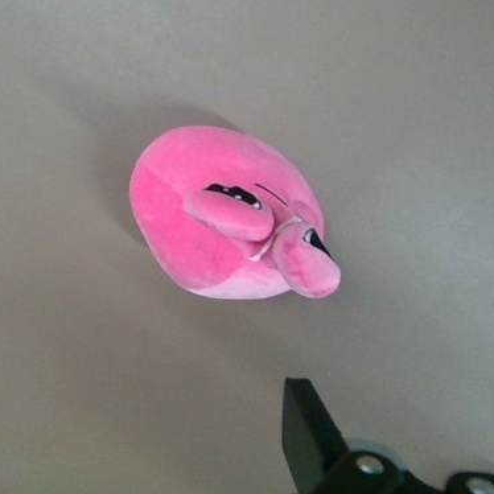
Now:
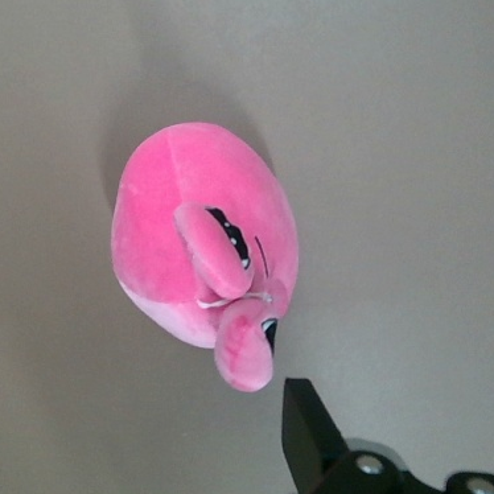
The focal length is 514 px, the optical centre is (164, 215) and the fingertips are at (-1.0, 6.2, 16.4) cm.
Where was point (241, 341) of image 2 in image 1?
[296, 261]
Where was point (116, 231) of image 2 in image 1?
[159, 255]
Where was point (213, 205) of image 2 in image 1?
[207, 183]
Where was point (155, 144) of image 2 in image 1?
[139, 175]
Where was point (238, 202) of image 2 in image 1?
[224, 169]
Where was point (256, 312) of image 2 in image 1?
[293, 233]
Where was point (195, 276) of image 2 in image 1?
[232, 241]
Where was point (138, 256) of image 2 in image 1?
[186, 260]
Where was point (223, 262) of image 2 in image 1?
[239, 215]
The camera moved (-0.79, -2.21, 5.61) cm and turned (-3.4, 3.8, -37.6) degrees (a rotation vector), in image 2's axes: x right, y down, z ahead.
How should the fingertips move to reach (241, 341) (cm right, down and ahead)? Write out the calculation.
Same point in image 1: (296, 261)
Lens distortion: small
Corrected for the turn = (296, 261) rotated by (3.4, -3.8, 37.6) degrees = (217, 291)
Shift in y = 291 - 341 = -50 px
Pixels from centre = 291 - 215 = 76 px
Depth = (focal length × move down - pixels from centre × move ahead) / shift = (514 × (-2.21) - 76 × 5.61) / (-50) = (-1135.94 - 426.36) / (-50) = -1562.3 / (-50) = 31.2 cm
Right of the camera = (x - centre x) × depth / focal length = (241 - 164) × 31.2 / 514 = 4.7 cm
Down from the camera = (y - centre y) × depth / focal length = (341 - 215) × 31.2 / 514 = 7.6 cm
Offset = (right, down, depth) - fingertips = (4.7, 7.6, 31.2) - (-1.0, 6.2, 16.4) = (5.7, 1.4, 14.8) cm
Would closing now pinch that exact spot? no
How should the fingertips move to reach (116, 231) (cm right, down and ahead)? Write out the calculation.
Same point in image 1: (159, 255)
Lens distortion: small
Corrected for the turn = (159, 255) rotated by (3.4, -3.8, 37.6) degrees = (113, 204)
Shift in y = 204 - 231 = -27 px
Pixels from centre = 204 - 215 = -11 px
Depth = (focal length × move down - pixels from centre × move ahead) / shift = (514 × (-2.21) - (-11) × 5.61) / (-27) = (-1135.94 - (-61.71)) / (-27) = -1074.23 / (-27) = 39.8 cm
Right of the camera = (x - centre x) × depth / focal length = (116 - 164) × 39.8 / 514 = -3.7 cm
Down from the camera = (y - centre y) × depth / focal length = (231 - 215) × 39.8 / 514 = 1.2 cm
Offset = (right, down, depth) - fingertips = (-3.7, 1.2, 39.8) - (-1.0, 6.2, 16.4) = (-2.7, -5.0, 23.4) cm
Would closing now pinch that exact spot? no
